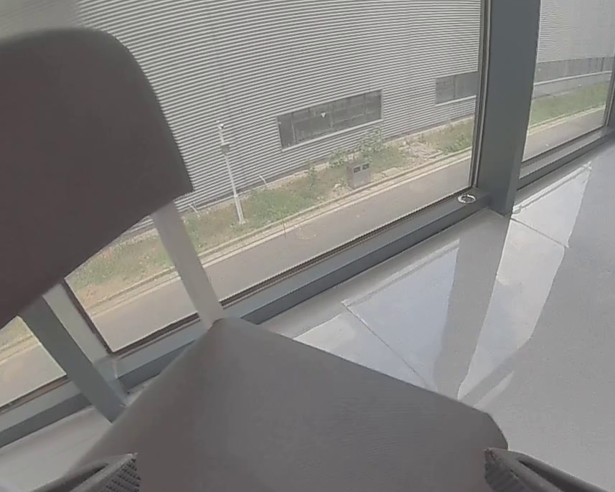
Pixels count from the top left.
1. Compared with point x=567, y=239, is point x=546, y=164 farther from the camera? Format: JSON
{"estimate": true}
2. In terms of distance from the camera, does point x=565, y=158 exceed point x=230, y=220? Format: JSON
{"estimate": true}
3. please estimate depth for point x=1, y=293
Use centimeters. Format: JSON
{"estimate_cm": 24.3}
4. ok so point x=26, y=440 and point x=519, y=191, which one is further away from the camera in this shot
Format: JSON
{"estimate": "point x=519, y=191"}
